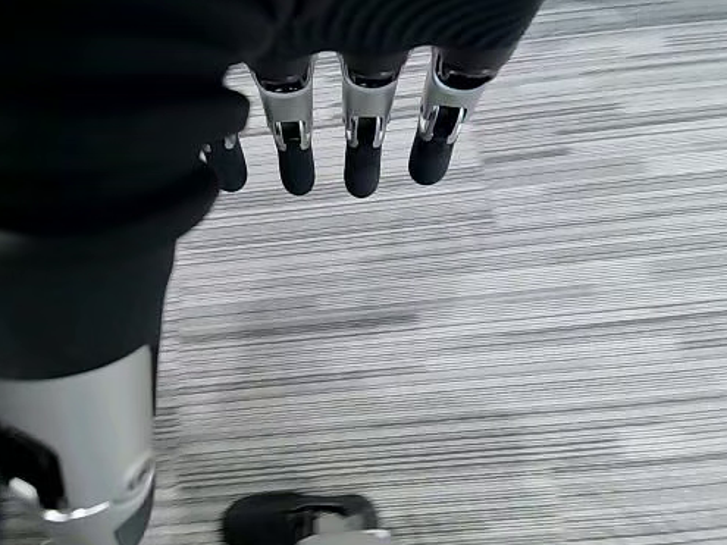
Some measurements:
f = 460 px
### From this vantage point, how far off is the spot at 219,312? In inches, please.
25.2 inches

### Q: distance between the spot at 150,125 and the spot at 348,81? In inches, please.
4.1 inches

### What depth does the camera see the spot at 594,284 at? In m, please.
0.659 metres

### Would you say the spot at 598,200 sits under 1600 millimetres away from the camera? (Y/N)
Y

